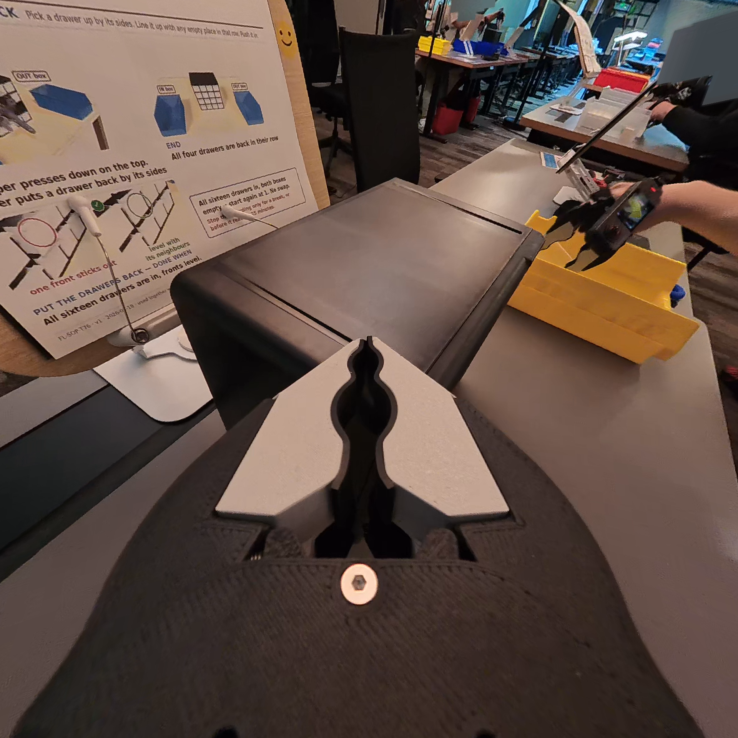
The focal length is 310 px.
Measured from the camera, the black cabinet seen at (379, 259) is 21.0 cm away.
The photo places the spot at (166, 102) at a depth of 22.6 cm.
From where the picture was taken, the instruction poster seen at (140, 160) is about 22.2 cm away.
